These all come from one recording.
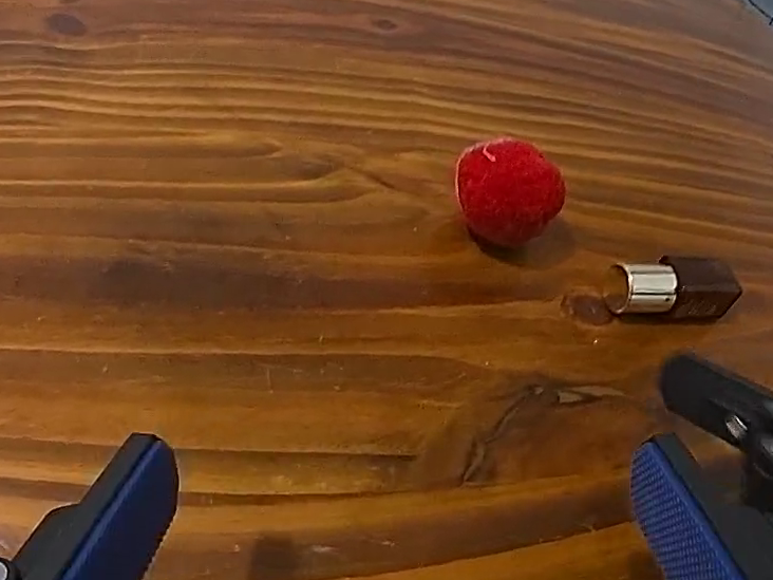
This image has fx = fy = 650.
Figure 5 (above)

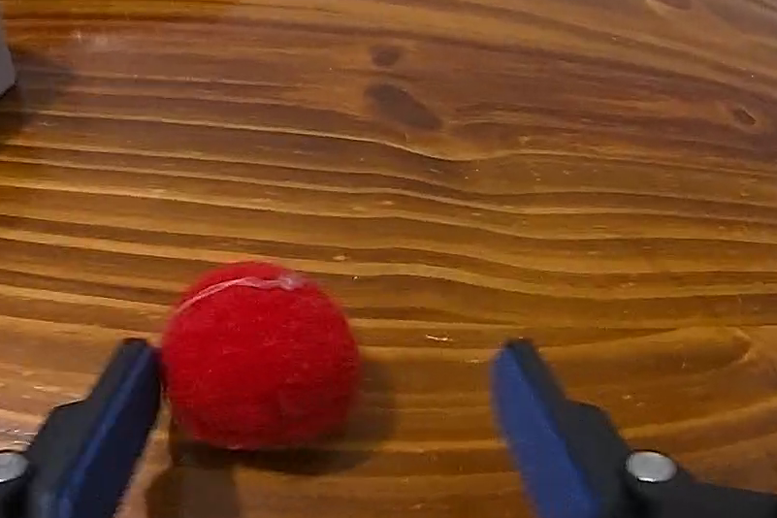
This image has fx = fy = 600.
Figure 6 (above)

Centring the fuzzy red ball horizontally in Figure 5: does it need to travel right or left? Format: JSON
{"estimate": "left"}
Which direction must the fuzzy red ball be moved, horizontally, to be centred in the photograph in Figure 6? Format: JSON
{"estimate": "right"}
